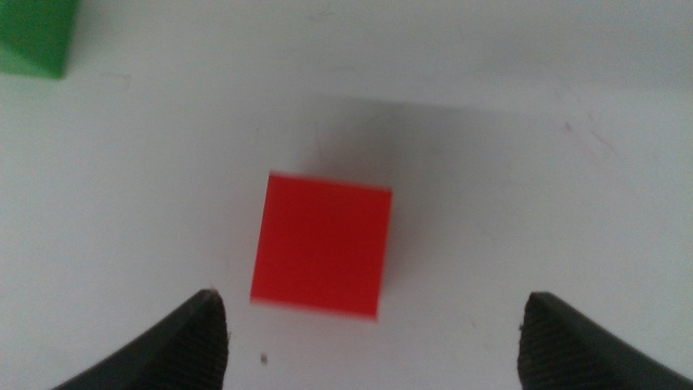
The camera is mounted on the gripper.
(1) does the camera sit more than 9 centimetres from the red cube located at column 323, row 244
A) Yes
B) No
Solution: A
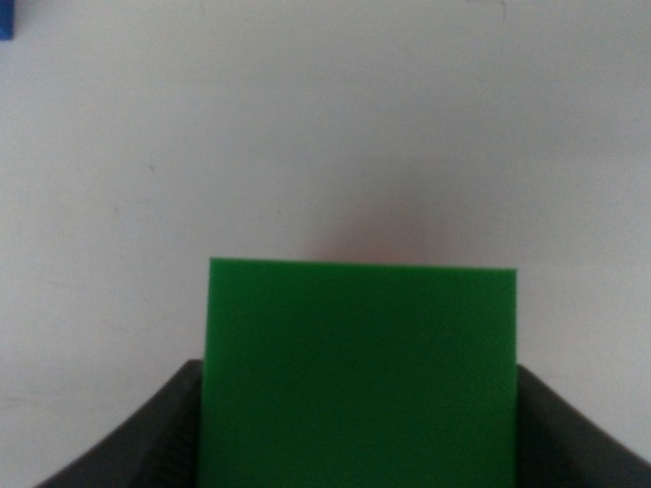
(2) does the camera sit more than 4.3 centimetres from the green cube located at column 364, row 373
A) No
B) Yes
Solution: B
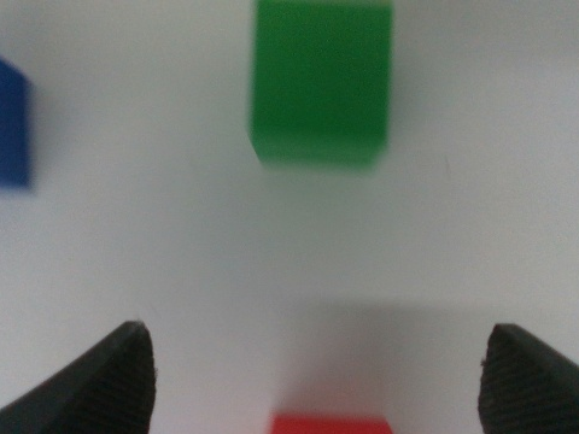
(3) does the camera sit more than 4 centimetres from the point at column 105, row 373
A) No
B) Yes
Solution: B
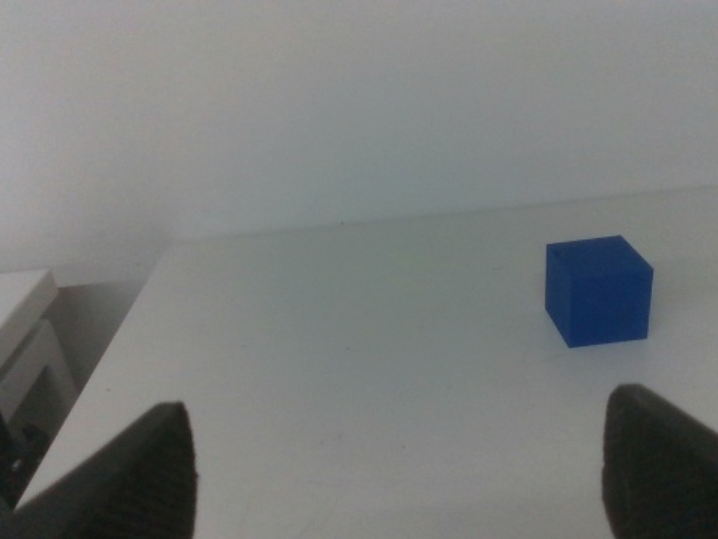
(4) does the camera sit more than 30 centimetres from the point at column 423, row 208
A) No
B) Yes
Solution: B
